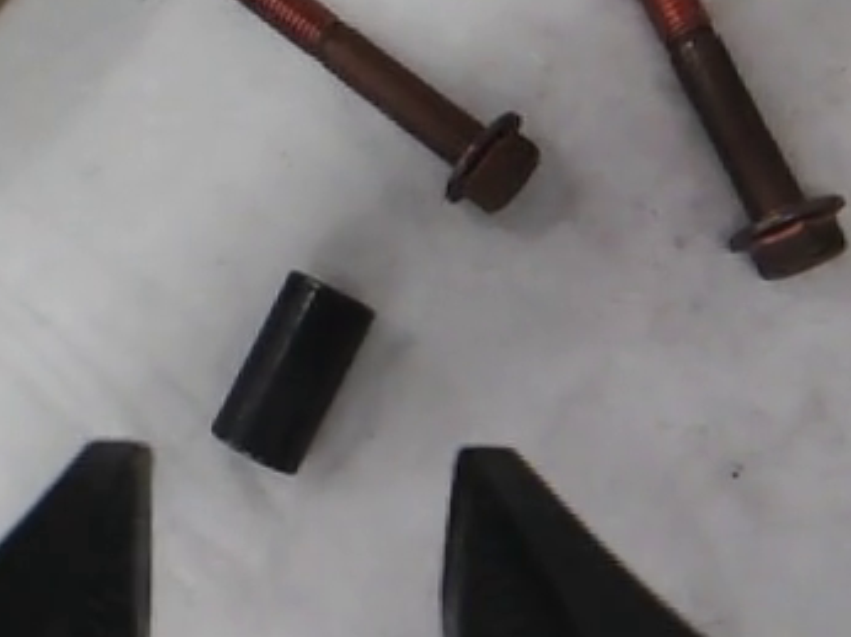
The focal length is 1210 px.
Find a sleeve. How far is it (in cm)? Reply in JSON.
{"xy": [296, 370], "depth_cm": 21.6}
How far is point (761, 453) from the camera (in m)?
0.216
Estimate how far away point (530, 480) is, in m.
0.105
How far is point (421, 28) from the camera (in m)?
0.239
